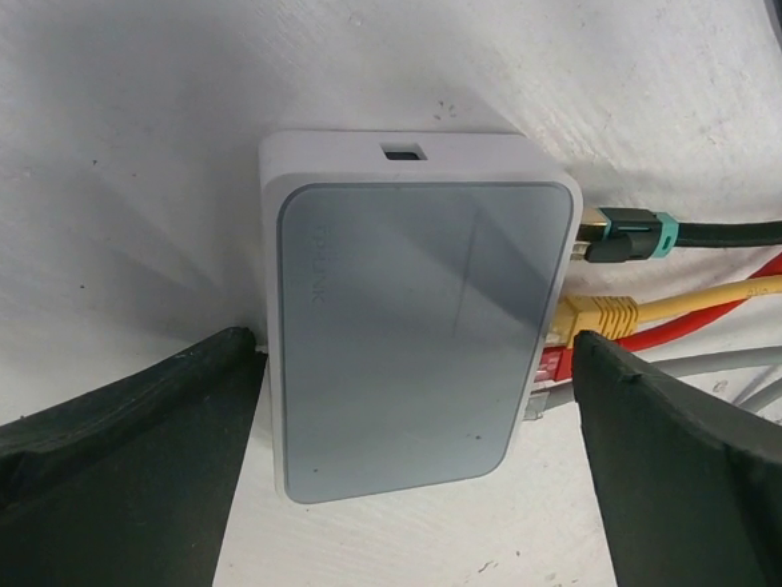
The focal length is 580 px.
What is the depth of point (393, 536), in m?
0.22
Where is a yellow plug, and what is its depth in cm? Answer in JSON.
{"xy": [597, 314], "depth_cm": 16.3}
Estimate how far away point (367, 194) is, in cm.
10.6
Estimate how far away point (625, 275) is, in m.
0.18
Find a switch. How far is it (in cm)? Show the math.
Location: (403, 334)
Endpoints: (265, 319), (556, 306)
Size in pixels = √((556 − 265)² + (319 − 306)²) = 291 px
Real size ≈ 6.6 cm
Depth = focal length × real size ÷ size in pixels = 580 × 6.6 ÷ 291 = 13.2 cm
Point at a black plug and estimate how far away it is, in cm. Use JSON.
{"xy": [623, 235], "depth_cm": 15.3}
